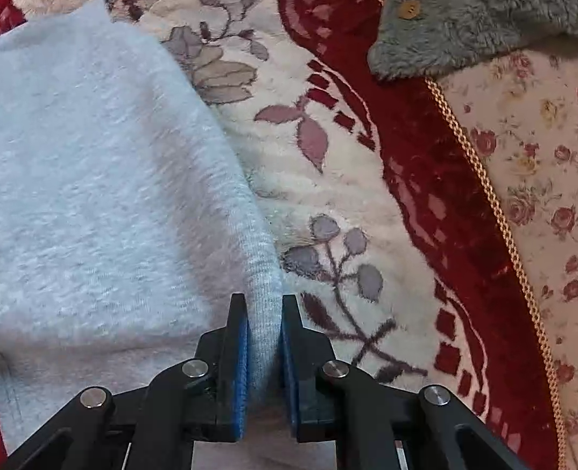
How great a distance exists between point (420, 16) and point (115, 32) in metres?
0.304

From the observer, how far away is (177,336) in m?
0.131

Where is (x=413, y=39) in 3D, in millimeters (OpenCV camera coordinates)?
(138, -205, 291)

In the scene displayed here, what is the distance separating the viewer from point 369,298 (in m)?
0.233

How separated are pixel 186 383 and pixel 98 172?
12.8 cm

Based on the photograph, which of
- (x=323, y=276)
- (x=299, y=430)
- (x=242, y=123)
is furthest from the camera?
(x=242, y=123)

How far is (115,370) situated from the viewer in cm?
12.7

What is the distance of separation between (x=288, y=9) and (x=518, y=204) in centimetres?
34.1

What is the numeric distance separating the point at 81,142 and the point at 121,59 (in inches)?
2.76

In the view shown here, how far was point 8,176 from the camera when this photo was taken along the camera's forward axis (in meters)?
0.126

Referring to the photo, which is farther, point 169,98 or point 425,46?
point 425,46

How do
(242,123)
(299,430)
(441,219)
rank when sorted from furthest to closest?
1. (441,219)
2. (242,123)
3. (299,430)

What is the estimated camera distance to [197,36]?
0.991 feet

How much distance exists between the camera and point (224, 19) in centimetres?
31.4

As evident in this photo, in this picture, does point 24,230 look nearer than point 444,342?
Yes

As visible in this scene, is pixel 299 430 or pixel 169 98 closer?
pixel 299 430

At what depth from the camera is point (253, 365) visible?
0.343 feet

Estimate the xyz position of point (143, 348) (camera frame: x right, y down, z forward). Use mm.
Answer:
(-63, 51, 131)

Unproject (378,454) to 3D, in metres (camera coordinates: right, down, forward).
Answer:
(0.019, 0.044, 0.054)

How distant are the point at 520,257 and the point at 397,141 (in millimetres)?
176

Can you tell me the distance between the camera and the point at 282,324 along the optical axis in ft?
0.371

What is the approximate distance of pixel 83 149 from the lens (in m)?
0.152

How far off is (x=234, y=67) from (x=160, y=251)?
234 millimetres
